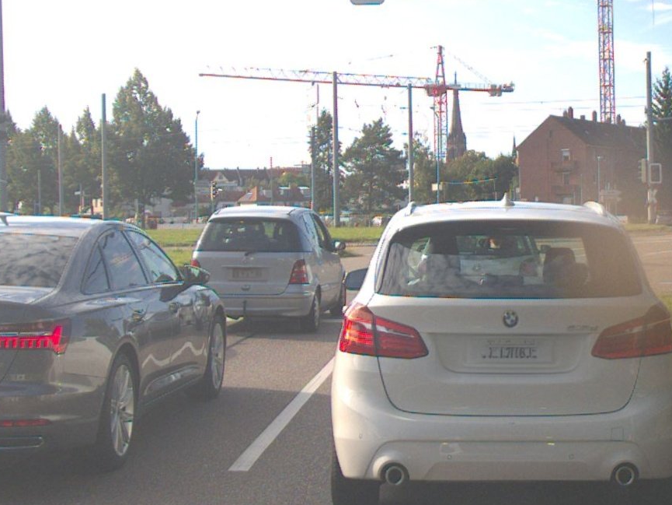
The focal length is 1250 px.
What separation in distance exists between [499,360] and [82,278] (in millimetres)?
2565

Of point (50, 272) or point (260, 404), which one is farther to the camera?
point (260, 404)

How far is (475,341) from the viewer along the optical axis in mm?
5953

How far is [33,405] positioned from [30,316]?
464 millimetres

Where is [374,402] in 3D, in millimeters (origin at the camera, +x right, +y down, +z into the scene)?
(183, 666, 5902)

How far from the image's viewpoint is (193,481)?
743 cm

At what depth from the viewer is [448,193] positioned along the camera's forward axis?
18.8 ft

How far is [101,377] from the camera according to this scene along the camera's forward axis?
7.23 m

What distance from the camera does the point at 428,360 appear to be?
5.83 meters

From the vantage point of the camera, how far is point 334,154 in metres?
70.9

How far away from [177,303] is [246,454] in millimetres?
1382

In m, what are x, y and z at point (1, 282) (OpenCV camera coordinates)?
(-1.75, 0.15, 6.91)

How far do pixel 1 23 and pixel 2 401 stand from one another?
72.6ft

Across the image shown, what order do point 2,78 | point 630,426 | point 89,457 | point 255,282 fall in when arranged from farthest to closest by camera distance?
1. point 2,78
2. point 255,282
3. point 89,457
4. point 630,426

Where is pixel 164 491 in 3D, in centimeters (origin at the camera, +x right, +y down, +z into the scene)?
(-93, 124, 708)

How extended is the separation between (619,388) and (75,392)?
2850mm

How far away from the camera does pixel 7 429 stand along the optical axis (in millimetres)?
6855

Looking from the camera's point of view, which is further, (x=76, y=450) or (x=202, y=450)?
(x=202, y=450)

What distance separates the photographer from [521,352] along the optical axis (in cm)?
589

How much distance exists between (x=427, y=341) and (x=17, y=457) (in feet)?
7.68

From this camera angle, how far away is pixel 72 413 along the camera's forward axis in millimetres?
6993

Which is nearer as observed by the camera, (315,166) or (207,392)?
(207,392)

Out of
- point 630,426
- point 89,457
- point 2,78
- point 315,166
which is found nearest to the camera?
point 630,426
